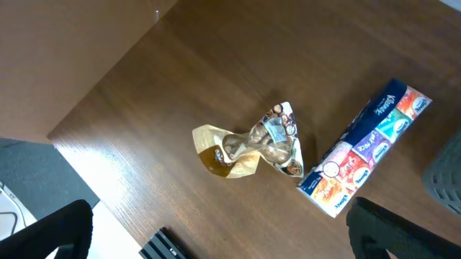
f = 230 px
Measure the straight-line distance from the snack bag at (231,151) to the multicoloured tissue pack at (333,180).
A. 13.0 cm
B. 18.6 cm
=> B
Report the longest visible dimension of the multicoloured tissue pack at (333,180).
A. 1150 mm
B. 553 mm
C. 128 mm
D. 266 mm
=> D
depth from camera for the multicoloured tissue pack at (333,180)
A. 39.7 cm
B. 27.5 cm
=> A
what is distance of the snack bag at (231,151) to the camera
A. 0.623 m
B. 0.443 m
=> B
